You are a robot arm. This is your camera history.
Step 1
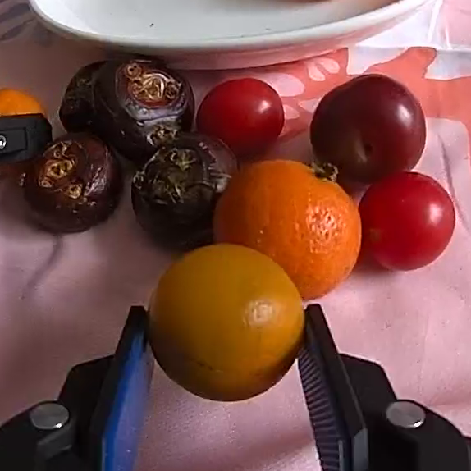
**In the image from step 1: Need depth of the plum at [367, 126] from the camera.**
158 millimeters.

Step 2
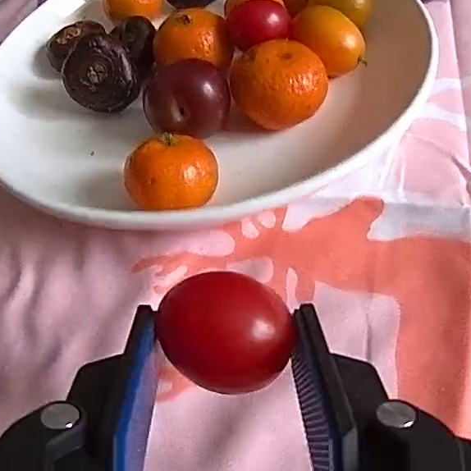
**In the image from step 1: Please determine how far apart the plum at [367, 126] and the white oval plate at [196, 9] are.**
Around 141 millimeters.

